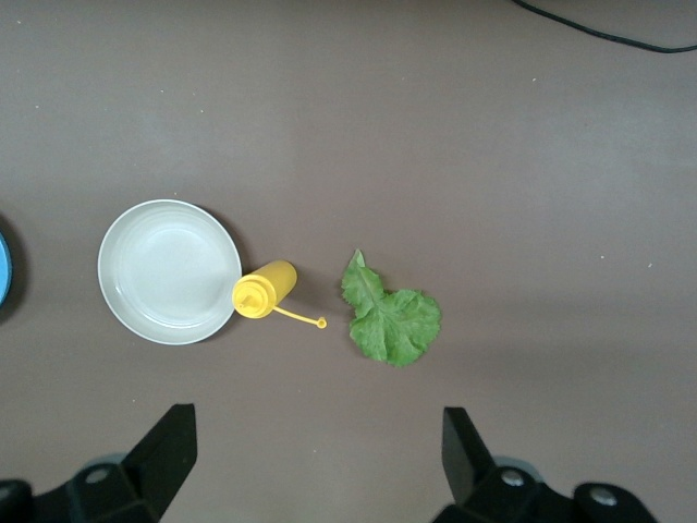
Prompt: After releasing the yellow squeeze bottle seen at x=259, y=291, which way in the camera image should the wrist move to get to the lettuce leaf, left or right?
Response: Right

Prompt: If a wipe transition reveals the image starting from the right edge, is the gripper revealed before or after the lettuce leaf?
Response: After

